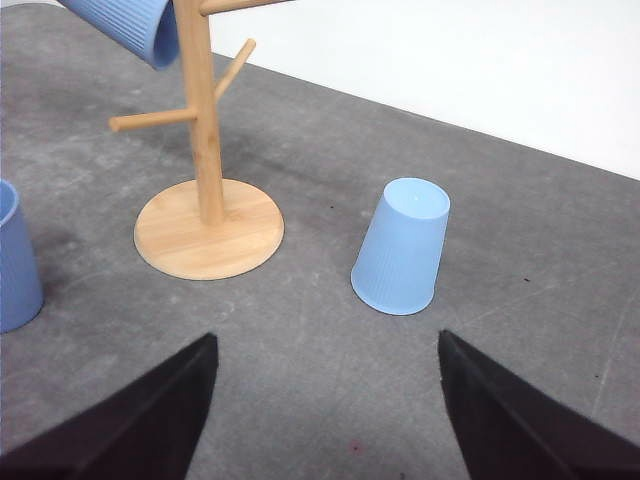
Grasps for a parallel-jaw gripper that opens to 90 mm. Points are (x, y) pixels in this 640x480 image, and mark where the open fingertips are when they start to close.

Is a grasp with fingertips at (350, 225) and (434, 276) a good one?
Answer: No

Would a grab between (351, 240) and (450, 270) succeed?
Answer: No

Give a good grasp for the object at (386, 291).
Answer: [[361, 217], [455, 244]]

